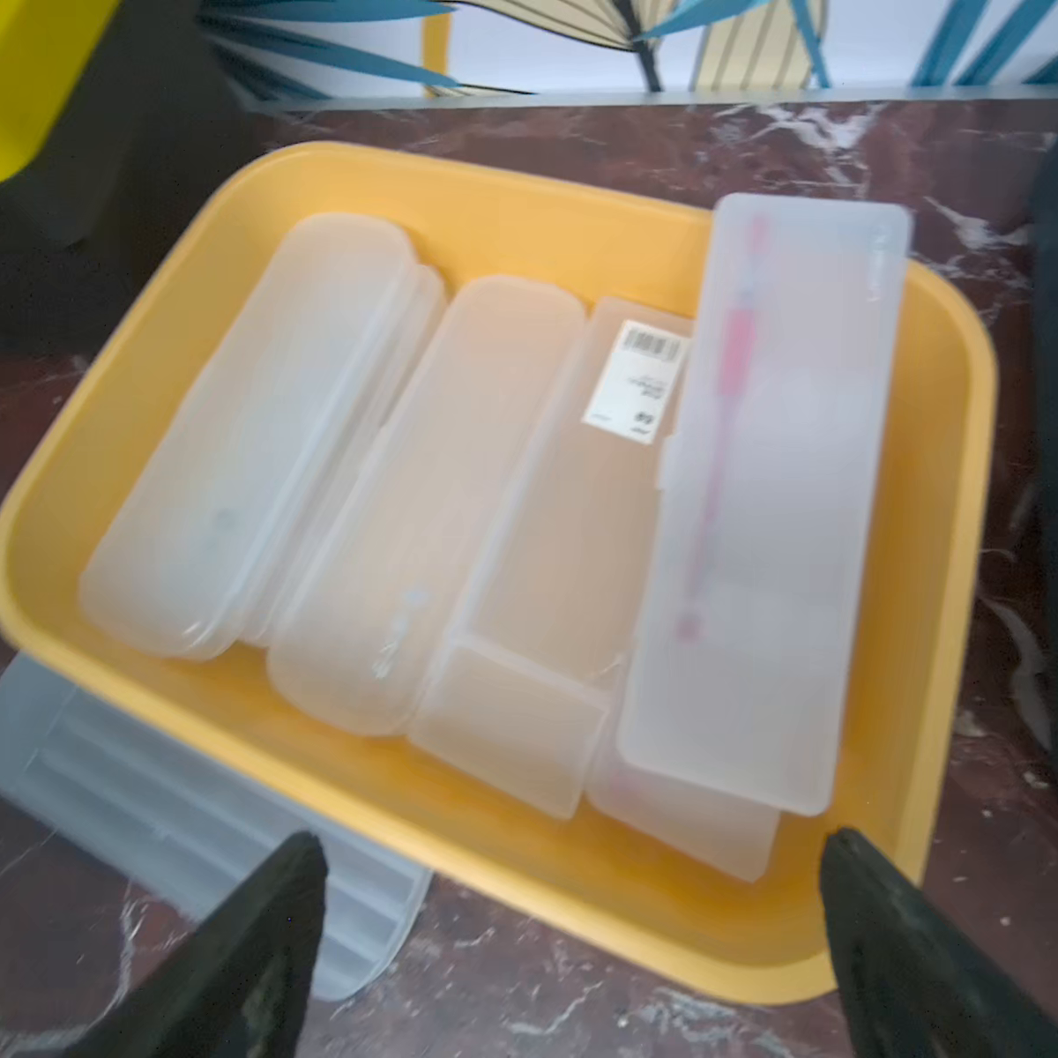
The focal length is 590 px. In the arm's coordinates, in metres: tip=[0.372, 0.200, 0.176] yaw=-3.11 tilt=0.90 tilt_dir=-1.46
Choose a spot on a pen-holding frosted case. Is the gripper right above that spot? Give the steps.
Pen-holding frosted case: at (771, 503)
Going straight down, the gripper lands at: (609, 835)
Gap right in the picture ≈ 0.059 m
Gap up in the picture ≈ 0.096 m
Picture right, in the arm's axes = (cos(yaw), sin(yaw)) = (cos(-3.11), sin(-3.11)) = (-1.000, -0.032)
Picture up, in the arm's axes = (-sin(yaw), cos(yaw)) = (0.032, -1.000)
Move = gap right * picture right + gap up * picture up = 0.059 * (-1.000, -0.032) + 0.096 * (0.032, -1.000) = (-0.056, -0.098) m
Goal = tip + move = (0.372, 0.200) + (-0.056, -0.098) = (0.316, 0.102) m
Distance to move = sqrt((-0.056)^2 + (-0.098)^2) = 0.113 m
Lined up (within 0.02 m)? 0.113 >= 0.02, so no
